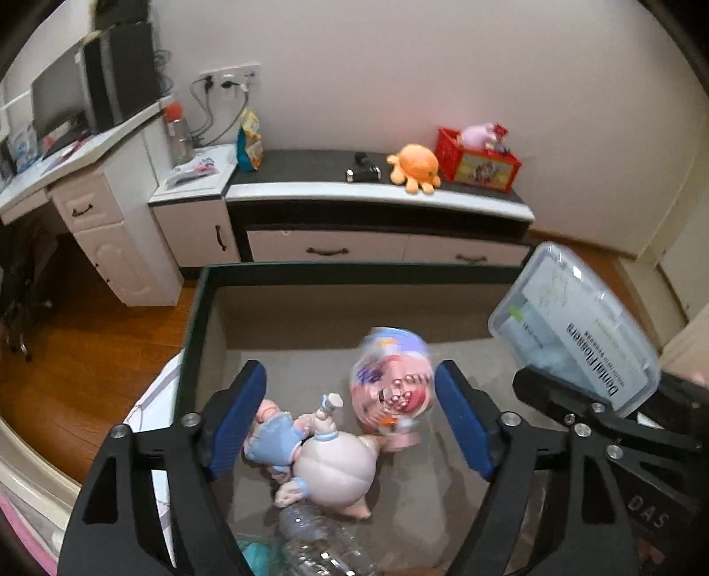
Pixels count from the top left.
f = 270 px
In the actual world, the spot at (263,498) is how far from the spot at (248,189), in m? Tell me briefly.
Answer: 0.856 m or so.
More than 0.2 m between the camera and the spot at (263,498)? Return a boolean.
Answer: false
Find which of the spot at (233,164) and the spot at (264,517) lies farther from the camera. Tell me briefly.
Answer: My answer is the spot at (233,164).
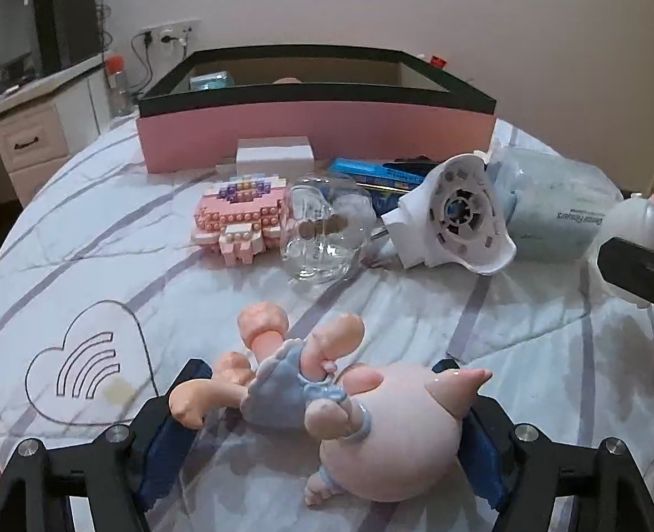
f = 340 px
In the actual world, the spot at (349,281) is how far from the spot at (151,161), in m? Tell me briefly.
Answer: 0.173 m or so.
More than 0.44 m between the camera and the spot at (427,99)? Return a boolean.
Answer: false
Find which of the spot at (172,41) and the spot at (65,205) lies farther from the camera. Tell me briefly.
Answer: My answer is the spot at (172,41).
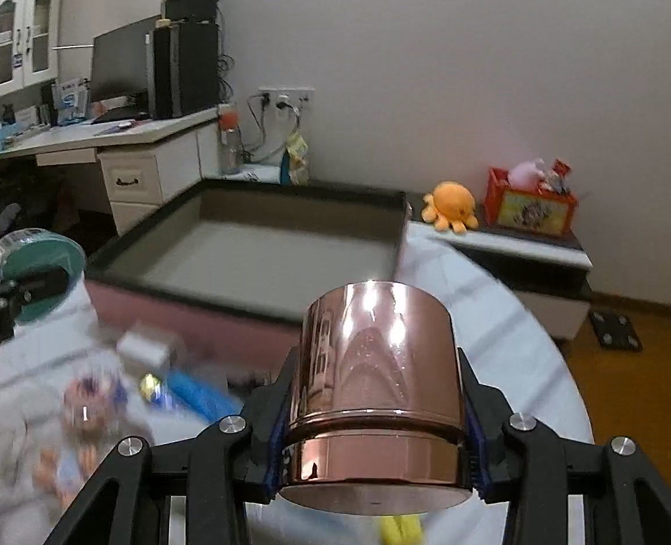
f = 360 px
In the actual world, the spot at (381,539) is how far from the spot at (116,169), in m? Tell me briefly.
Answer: 1.301 m or so.
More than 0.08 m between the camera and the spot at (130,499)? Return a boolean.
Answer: false
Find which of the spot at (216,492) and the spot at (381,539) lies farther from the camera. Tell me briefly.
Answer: My answer is the spot at (381,539).
